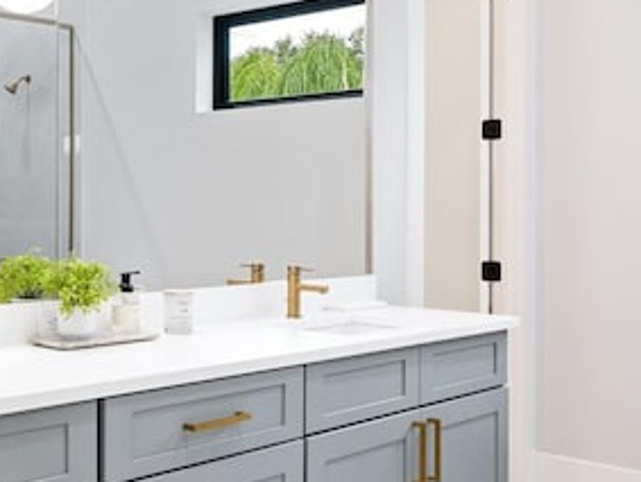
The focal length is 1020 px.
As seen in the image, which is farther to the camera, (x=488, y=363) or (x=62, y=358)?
(x=488, y=363)

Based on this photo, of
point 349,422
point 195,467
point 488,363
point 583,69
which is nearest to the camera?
point 195,467

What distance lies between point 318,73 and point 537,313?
58.7 inches

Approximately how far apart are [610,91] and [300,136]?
1.39 m

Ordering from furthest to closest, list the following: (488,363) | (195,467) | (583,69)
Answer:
1. (583,69)
2. (488,363)
3. (195,467)

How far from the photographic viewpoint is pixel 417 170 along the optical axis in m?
3.40

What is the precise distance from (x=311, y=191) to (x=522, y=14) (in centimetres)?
137

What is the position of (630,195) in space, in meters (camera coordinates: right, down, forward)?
(1.12, -0.17, 3.82)

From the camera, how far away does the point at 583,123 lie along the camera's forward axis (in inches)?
154

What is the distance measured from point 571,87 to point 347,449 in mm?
2079

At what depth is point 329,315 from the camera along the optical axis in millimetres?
2907

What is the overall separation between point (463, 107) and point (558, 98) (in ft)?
1.51

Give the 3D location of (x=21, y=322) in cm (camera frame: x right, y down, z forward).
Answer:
(-69, 19, 230)

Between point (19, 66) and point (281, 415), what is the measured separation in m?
1.00

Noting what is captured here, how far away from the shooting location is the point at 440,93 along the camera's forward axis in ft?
14.4

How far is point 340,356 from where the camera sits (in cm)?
236

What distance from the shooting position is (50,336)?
2.30 meters

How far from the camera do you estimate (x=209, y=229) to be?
2.82 meters

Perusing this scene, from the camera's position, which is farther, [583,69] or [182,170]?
[583,69]

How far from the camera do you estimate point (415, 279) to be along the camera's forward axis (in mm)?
3416

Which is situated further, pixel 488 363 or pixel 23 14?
pixel 488 363

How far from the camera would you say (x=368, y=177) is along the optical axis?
10.5 feet

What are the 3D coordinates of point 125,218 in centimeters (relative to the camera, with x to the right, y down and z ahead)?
(-49, -6, 255)
